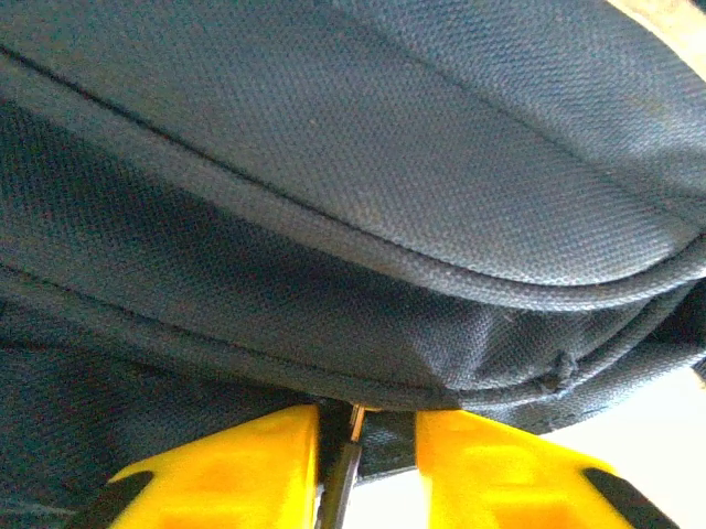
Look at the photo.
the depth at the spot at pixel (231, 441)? Approximately 7.1 centimetres.
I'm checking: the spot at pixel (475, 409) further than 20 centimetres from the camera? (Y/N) N.
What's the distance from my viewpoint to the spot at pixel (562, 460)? Approximately 6.5 centimetres.
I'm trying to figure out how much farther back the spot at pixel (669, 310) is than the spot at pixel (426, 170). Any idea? Approximately 2.0 centimetres.
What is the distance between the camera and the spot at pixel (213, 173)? Approximately 6.2 centimetres.
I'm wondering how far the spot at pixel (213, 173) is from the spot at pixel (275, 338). Approximately 3.0 centimetres.
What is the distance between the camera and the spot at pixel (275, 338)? Approximately 7.6 centimetres.
